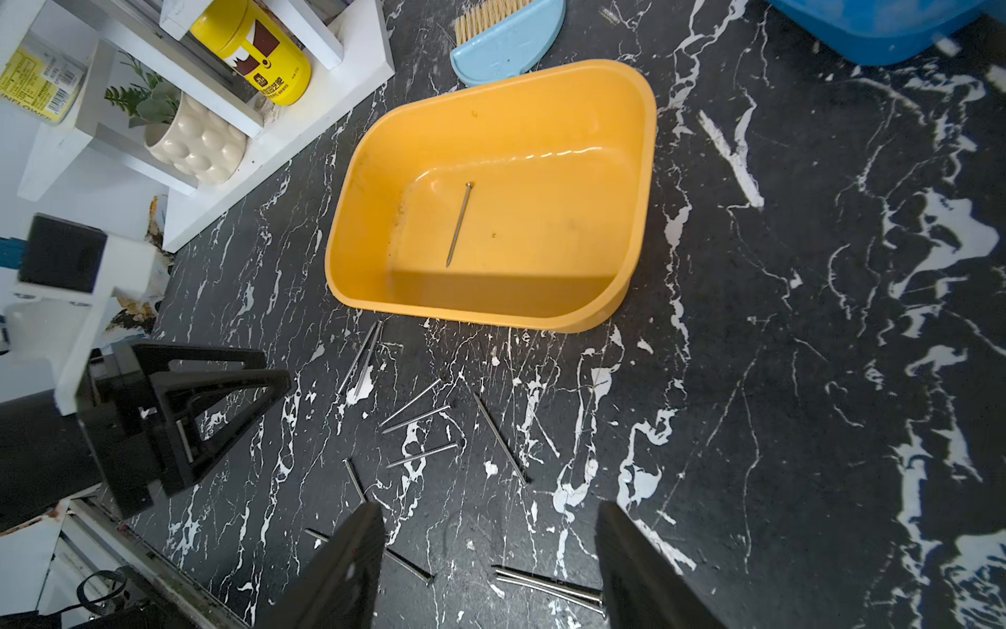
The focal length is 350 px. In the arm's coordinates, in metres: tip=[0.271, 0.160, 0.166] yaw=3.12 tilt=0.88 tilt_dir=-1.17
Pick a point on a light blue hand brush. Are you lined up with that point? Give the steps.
Light blue hand brush: at (504, 31)
Going straight down, the gripper lands at: (598, 474)
Error right in the image ≈ -0.055 m
Error up in the image ≈ 0.388 m
Image right, in the arm's axes = (cos(yaw), sin(yaw)) = (cos(3.12), sin(3.12)) = (-1.000, 0.022)
Image up, in the arm's axes = (-sin(yaw), cos(yaw)) = (-0.022, -1.000)
Move = error right · image right + error up · image up = -0.055 · (-1.000, 0.022) + 0.388 · (-0.022, -1.000) = (0.046, -0.389) m
New position = tip + move = (0.271, 0.160) + (0.046, -0.389) = (0.317, -0.229) m
Length of the move = √(0.046² + (-0.389)²) = 0.392 m
Lined up (within 0.02 m)? 0.392 ≥ 0.02, so no
